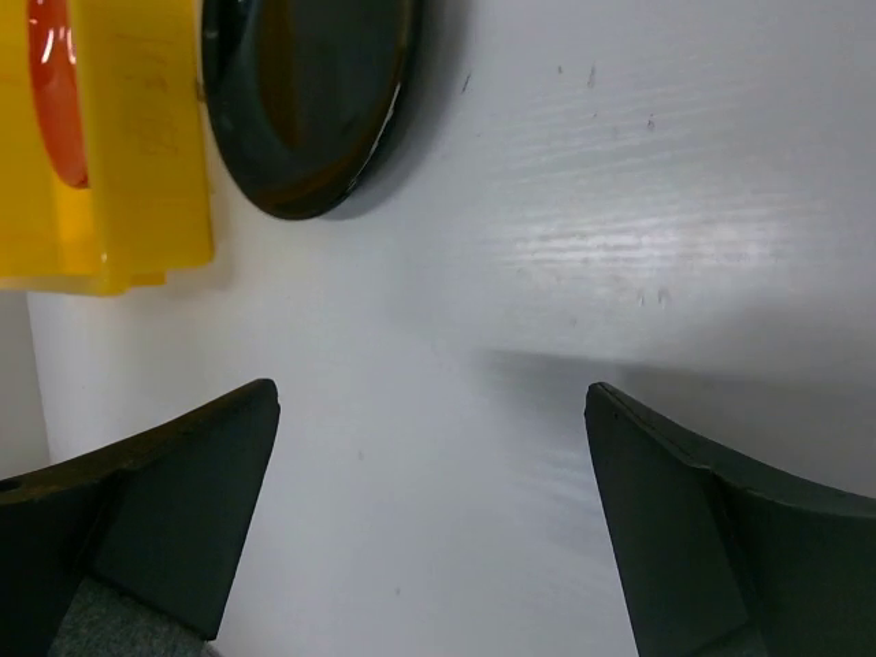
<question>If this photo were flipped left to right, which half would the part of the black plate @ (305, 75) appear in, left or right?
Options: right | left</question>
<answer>right</answer>
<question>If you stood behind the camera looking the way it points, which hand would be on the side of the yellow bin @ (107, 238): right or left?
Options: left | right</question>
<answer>left</answer>
